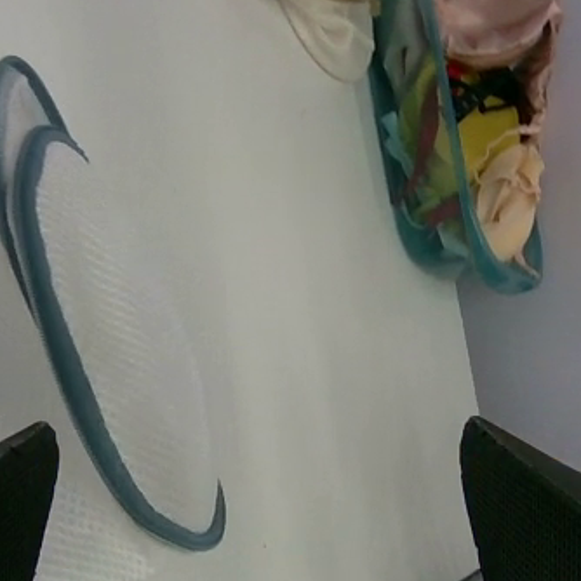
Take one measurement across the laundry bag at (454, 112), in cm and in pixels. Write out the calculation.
Actual span ≈ 17.4 cm
Endpoints: (374, 106), (544, 119)
Span in pixels = sqrt((544 - 374)^2 + (119 - 106)^2) = 170 px
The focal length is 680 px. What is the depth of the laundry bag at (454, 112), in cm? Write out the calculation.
Depth = focal length * actual span / span in pixels = 680 * 17.4 / 170 = 69.6 cm
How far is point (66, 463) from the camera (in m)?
0.248
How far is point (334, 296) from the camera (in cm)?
55.4
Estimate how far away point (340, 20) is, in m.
0.591
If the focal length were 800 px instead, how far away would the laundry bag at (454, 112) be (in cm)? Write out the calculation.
Depth = focal length * actual span / span in pixels = 800 * 17.4 / 170 = 81.9 cm
